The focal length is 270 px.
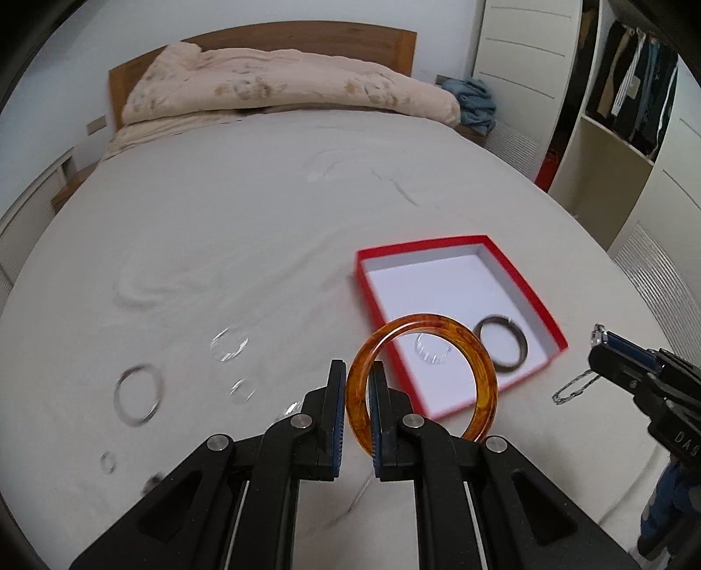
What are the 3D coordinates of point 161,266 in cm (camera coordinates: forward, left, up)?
(31.9, 28.7, 4.6)

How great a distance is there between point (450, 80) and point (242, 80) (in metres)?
1.344

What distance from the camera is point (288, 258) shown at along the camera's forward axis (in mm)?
347

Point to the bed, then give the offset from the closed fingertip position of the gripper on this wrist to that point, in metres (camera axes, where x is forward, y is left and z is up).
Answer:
(262, 228), offset (0.254, 0.143, 0.141)

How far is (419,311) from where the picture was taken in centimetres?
30.4

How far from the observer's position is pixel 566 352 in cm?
28.1

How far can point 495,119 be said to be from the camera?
1.282 metres

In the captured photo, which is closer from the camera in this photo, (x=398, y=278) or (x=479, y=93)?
(x=398, y=278)

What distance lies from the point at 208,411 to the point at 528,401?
1.081 ft

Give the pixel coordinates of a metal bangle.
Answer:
(138, 394)

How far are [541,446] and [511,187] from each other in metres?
0.668

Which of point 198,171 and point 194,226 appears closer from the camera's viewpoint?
point 194,226

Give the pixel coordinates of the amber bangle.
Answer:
(482, 373)

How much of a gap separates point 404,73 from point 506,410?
1.813 metres

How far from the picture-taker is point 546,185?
1.190m

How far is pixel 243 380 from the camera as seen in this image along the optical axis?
0.235 metres

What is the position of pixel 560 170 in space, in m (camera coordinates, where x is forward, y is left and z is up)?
(1.052, -1.134, 0.711)

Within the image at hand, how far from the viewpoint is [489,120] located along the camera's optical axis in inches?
50.14

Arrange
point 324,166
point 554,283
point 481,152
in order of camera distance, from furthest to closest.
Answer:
point 481,152
point 324,166
point 554,283

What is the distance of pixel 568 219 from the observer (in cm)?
56.5
